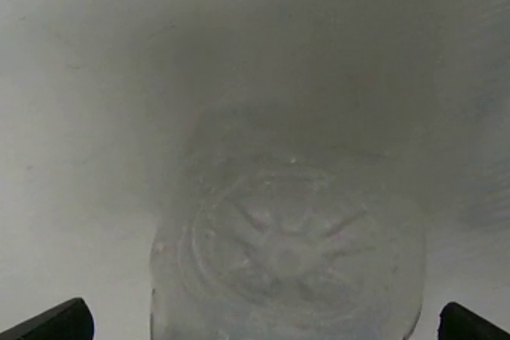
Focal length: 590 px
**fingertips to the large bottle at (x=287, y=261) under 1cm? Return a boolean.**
False

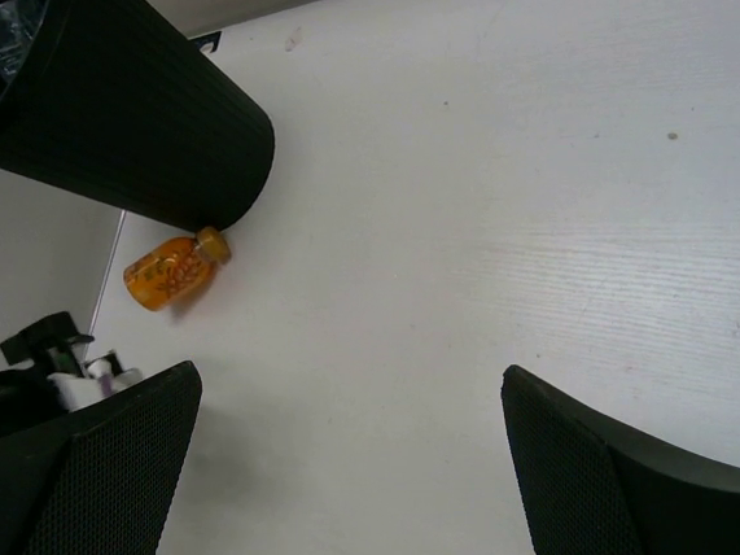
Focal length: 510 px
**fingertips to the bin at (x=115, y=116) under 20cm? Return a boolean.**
False

